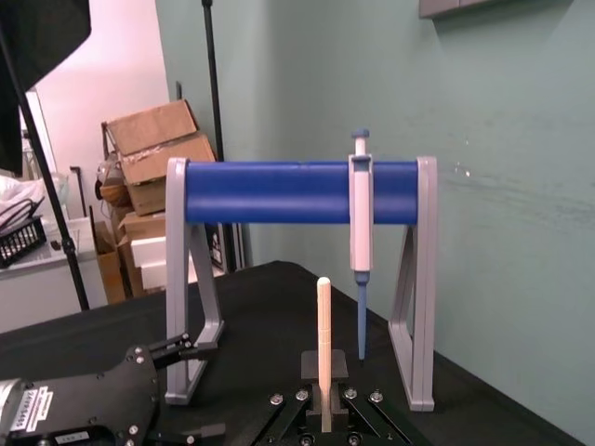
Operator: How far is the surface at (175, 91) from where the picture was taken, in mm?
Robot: The camera is 2226 mm from the surface at (175, 91).
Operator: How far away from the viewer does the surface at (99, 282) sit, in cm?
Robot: 111.5 cm, roughly.
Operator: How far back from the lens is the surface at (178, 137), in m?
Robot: Its depth is about 1.640 m.
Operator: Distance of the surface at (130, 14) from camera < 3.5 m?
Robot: Yep
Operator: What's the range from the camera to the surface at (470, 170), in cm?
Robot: Roughly 70.4 cm.
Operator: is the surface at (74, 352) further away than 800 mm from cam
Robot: Nope
